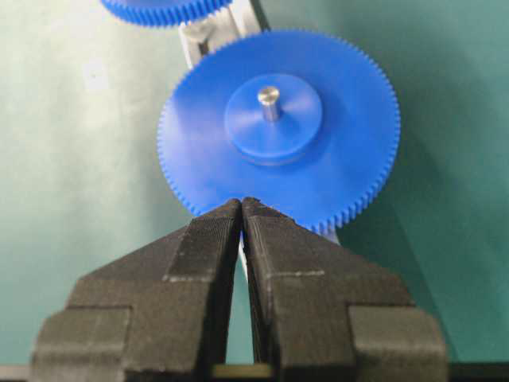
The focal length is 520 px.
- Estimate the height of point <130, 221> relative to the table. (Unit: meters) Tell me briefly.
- It's 0.000 m up.
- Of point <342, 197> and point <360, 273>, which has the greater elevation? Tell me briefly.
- Point <360, 273> is higher.
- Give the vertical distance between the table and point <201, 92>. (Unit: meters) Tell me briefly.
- Its height is 0.054 m.
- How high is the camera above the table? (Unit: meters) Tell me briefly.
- It's 0.315 m up.
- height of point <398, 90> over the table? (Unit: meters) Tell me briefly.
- It's 0.000 m up.
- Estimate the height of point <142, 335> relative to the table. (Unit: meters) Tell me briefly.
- It's 0.260 m up.
